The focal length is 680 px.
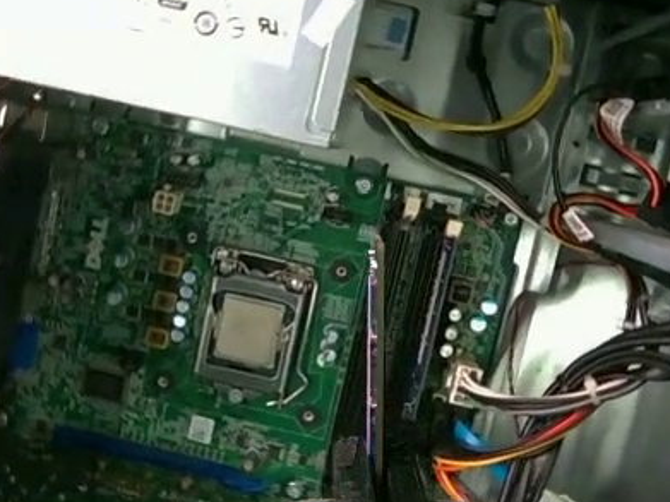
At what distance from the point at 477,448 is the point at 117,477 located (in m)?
0.17

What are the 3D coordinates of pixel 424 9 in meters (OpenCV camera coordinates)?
(0.044, -0.118, 0.326)

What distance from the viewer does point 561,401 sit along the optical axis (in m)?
0.29

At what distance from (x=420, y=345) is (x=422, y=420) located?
0.04 m

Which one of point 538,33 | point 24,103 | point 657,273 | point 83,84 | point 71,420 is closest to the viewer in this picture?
point 83,84

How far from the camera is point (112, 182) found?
333 mm

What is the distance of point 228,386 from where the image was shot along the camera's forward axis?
34.2 centimetres

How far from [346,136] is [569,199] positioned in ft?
0.36

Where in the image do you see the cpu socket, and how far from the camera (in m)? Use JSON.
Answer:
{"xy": [252, 334], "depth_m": 0.335}

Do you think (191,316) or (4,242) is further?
(191,316)

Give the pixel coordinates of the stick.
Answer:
(370, 350)

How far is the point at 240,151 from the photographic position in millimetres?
329

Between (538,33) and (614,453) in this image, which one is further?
(614,453)

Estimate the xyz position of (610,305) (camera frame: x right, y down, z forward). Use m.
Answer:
(0.141, 0.028, 0.348)

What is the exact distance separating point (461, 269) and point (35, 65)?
8.50 inches

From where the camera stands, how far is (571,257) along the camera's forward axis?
0.34m

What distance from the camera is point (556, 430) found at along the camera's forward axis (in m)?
0.29

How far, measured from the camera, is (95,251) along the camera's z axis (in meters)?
0.34

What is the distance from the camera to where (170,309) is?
13.08 inches
